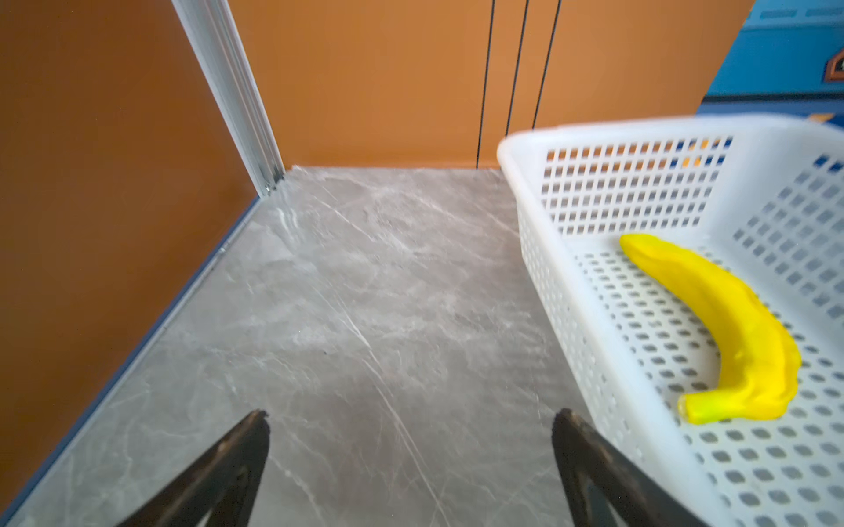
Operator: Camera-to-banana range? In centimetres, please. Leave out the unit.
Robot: 17.6
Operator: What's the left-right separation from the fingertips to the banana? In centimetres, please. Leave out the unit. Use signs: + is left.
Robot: -20.6
